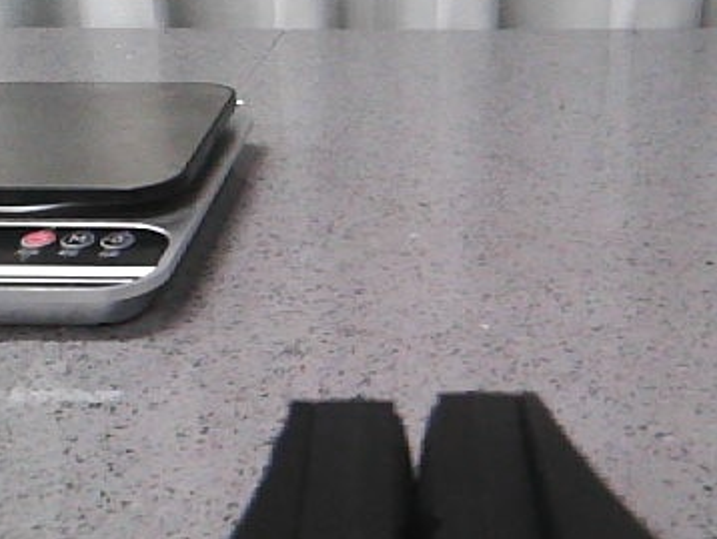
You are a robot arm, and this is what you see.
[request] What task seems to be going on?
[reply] It isn't clear, but the gripper may be about to place something on or take something from the counter.
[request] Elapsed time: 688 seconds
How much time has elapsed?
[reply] 688 seconds have elapsed.
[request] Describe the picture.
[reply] A digital scale with a dark top sits at the left of a speckled countertop, with dark gripper fingers at the bottom and a pale, ridged surface behind.
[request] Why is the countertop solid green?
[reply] It isn't; it's speckled pinkish grey.
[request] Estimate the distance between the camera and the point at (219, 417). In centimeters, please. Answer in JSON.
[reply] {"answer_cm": 30.1}
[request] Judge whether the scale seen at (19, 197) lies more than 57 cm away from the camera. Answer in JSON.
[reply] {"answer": false}
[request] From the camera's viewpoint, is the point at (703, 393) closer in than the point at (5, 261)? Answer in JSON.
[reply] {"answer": true}
